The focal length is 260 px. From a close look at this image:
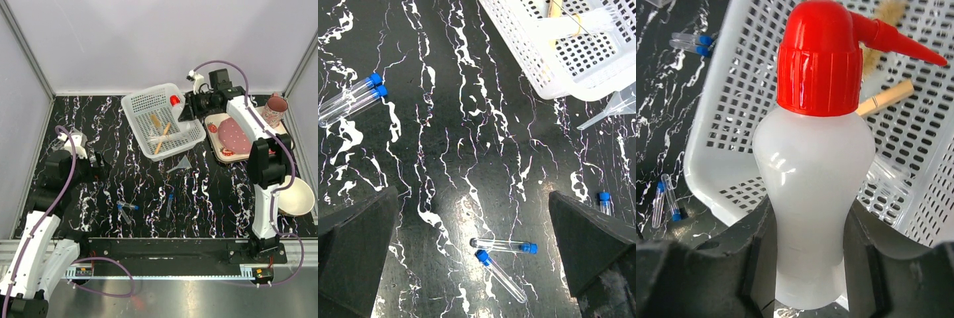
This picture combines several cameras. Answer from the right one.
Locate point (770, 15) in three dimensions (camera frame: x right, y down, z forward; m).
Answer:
(-0.026, -0.154, 0.280)

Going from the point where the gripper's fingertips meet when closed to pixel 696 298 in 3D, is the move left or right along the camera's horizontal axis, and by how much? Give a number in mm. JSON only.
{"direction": "left", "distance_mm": 27}

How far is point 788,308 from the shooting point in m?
0.345

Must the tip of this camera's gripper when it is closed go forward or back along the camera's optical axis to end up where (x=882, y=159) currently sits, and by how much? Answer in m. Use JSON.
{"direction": "forward", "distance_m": 0.130}

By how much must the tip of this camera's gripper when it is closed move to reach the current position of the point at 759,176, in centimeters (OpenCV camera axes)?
(-5.5, 0.1, 18.2)

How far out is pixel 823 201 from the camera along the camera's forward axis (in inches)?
3.91

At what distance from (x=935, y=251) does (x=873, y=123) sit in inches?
10.34

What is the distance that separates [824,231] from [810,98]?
56mm

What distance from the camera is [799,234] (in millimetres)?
111

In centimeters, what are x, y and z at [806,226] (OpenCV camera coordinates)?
(0.5, 2.8, 10.7)

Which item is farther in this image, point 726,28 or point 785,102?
point 726,28

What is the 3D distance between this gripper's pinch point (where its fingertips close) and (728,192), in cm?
15.8

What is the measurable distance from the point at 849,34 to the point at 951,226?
0.143 m

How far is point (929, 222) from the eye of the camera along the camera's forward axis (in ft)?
0.660

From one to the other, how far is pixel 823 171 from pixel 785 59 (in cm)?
4.1

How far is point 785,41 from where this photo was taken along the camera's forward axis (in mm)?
88

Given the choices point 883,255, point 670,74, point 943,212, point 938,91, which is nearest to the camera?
point 883,255

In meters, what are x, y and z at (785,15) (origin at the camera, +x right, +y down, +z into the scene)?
(-0.011, -0.161, 0.293)

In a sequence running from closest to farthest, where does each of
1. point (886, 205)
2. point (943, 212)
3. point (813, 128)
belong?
point (813, 128)
point (943, 212)
point (886, 205)

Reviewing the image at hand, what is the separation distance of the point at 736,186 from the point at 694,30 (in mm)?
303

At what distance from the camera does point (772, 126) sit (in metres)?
0.098

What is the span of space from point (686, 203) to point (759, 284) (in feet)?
1.352

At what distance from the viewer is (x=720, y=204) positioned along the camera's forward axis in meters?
0.265

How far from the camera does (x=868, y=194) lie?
0.940 ft

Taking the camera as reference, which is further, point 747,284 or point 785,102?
point 785,102

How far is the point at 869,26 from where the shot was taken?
0.317 ft

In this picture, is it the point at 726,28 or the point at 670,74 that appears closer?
the point at 726,28
